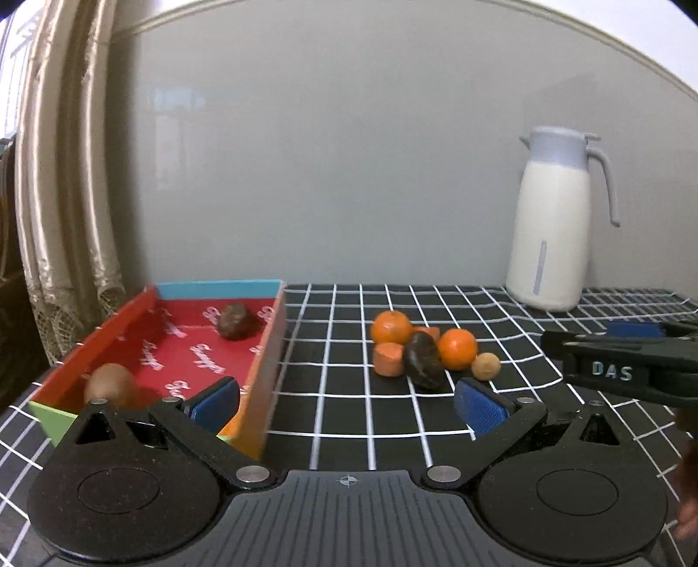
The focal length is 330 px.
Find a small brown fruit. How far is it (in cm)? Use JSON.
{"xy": [486, 365], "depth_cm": 26.8}
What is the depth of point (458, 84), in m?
0.416
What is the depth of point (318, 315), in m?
0.406
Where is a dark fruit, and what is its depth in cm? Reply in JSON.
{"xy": [234, 321], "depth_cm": 32.8}
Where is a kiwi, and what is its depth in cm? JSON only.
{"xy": [109, 384], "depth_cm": 18.6}
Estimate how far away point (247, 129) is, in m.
0.456
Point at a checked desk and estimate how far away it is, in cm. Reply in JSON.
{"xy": [349, 419], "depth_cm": 23.6}
